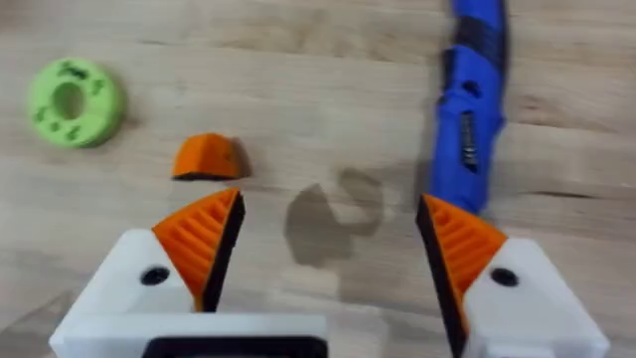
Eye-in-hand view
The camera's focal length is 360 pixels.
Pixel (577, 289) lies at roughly 314 mm from the camera.
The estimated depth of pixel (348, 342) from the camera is 334 mm.
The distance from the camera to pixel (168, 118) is 362 mm.
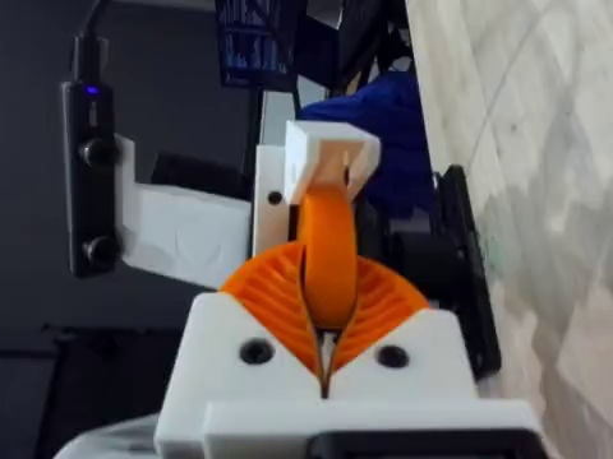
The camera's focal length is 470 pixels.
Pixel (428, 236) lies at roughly 433 mm from the camera.
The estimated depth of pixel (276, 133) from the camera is 3345 mm.
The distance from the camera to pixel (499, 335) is 369 mm.
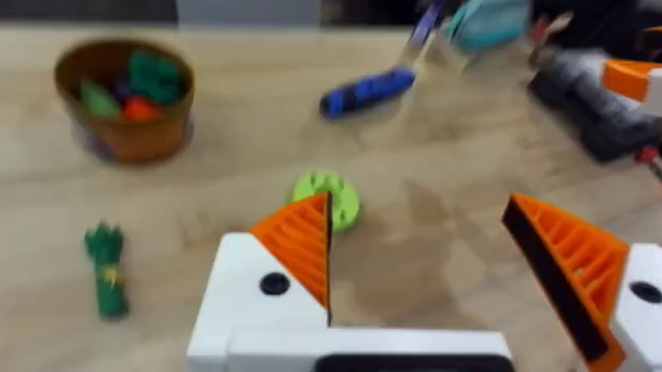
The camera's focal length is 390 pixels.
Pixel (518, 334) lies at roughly 502 mm from the camera.
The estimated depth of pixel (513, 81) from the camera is 876 mm.
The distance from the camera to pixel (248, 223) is 474 mm.
